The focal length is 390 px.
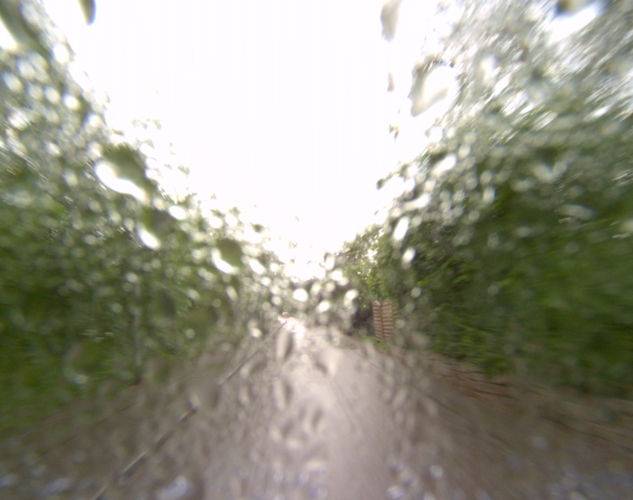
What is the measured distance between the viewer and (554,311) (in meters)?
4.83

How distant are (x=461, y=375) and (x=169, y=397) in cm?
563

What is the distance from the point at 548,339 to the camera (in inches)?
189

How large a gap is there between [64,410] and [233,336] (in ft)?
51.3

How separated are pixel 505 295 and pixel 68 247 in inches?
294

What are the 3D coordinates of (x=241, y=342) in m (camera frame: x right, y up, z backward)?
(-4.14, -5.03, -20.18)

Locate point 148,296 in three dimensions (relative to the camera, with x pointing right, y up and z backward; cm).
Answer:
(-439, -121, -968)

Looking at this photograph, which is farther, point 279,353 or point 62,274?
point 279,353

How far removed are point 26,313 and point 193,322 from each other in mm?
7626

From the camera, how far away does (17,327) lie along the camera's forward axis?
5529 millimetres

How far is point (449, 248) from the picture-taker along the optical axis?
724 centimetres

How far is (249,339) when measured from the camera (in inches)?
888

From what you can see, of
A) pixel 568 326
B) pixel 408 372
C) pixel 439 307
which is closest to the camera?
pixel 568 326

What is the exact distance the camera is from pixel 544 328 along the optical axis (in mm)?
4805

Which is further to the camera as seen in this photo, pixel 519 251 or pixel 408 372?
pixel 408 372

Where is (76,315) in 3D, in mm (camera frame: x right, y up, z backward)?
(-4715, -1278, -7148)

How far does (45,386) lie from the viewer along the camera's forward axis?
16.4 ft

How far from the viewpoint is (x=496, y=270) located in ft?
19.9

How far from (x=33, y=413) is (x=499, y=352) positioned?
668 cm

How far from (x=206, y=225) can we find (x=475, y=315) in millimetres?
12711

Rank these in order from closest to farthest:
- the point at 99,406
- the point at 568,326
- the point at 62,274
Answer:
the point at 568,326 < the point at 99,406 < the point at 62,274

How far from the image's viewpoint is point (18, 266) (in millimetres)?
6066

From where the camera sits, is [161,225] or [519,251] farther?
[161,225]
